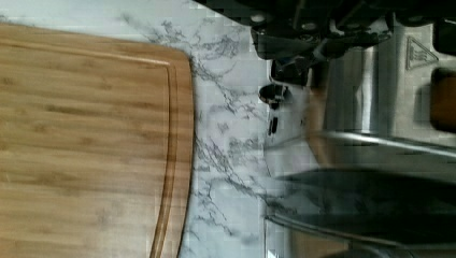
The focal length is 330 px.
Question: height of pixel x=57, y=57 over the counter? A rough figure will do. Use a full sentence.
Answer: Relative to the counter, the height of pixel x=57, y=57 is 0.02 m.

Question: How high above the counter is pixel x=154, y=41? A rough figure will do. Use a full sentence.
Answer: Pixel x=154, y=41 is 0.00 m above the counter.

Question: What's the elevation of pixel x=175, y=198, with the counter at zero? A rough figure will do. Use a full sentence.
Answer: Pixel x=175, y=198 is 0.02 m above the counter.

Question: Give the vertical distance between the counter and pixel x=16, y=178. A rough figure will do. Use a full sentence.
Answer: Measured up from the counter, pixel x=16, y=178 is at 0.02 m.

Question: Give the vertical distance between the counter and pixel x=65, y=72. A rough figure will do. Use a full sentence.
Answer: Measured up from the counter, pixel x=65, y=72 is at 0.02 m.

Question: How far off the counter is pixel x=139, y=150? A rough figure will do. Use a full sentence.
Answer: Relative to the counter, the height of pixel x=139, y=150 is 0.02 m.

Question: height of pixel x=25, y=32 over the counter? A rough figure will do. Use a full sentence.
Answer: Relative to the counter, the height of pixel x=25, y=32 is 0.02 m.

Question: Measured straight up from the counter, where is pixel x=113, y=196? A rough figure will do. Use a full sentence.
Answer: Relative to the counter, the height of pixel x=113, y=196 is 0.02 m.

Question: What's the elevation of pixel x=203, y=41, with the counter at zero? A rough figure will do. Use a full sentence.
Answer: Relative to the counter, the height of pixel x=203, y=41 is 0.00 m.

